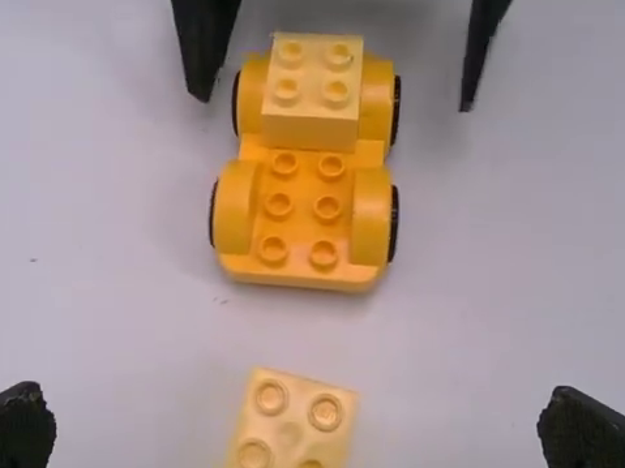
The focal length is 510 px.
- hand move to the yellow block located at x=290, y=445: 0.1cm left, 4.1cm down, 2.8cm forward
